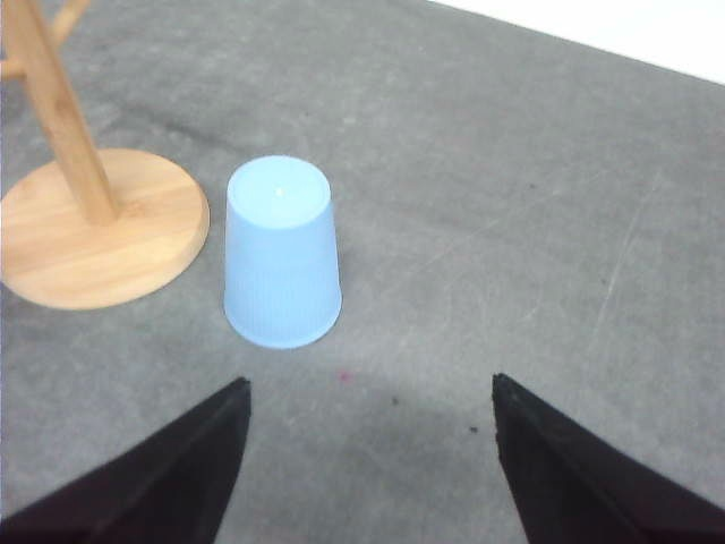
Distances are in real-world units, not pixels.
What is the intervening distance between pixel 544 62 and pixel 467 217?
0.941 feet

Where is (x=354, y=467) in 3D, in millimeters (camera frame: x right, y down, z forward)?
(-11, 118, 308)

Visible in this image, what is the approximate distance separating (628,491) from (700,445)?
333mm

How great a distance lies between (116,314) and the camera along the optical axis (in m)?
0.349

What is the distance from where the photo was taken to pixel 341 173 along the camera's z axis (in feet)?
1.502

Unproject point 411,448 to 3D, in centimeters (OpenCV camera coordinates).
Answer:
(2.4, 11.0, 31.9)

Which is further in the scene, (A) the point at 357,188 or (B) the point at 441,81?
(B) the point at 441,81

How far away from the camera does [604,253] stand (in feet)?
1.434

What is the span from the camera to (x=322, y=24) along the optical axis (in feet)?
1.981

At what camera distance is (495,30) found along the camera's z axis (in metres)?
0.642

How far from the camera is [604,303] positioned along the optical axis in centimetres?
40.5

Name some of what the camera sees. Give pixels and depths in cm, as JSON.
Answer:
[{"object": "inverted cup", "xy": [281, 255], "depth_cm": 28.9}, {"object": "grey matte table", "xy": [544, 204], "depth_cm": 46.4}]

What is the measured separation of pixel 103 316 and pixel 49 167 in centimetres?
13.9

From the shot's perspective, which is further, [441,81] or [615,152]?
[441,81]

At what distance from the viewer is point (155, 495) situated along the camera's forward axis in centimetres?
7.8

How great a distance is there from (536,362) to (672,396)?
9.7 centimetres

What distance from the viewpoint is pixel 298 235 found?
0.929 ft

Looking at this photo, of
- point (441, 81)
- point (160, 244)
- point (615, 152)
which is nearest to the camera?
point (160, 244)
